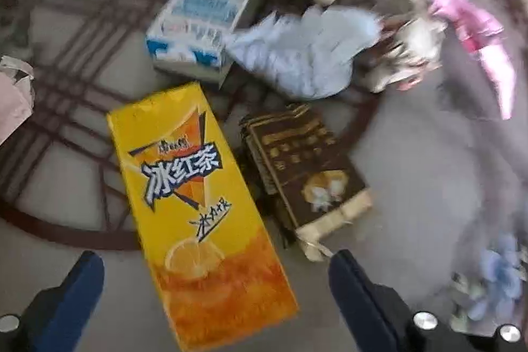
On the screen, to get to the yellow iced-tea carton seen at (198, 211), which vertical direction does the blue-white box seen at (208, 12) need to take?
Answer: Down
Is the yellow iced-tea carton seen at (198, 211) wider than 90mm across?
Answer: No
